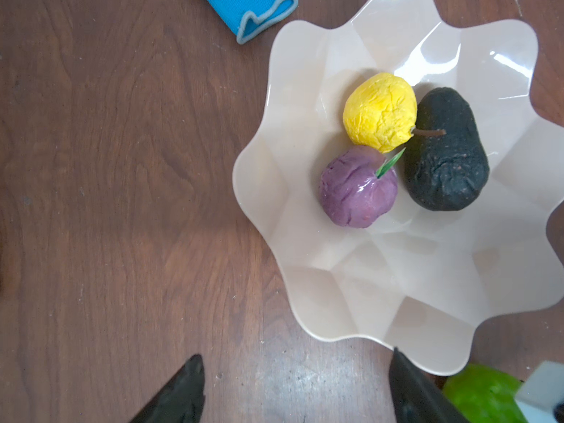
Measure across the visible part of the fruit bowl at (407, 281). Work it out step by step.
Actual size ≈ 24.3 cm
Opposite edges: (373, 340), (448, 25)
Size in pixels = √((448 − 373)² + (340 − 25)²) = 324 px
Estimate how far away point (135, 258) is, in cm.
20.8
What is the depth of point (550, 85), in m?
0.26
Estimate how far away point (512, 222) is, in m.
0.20
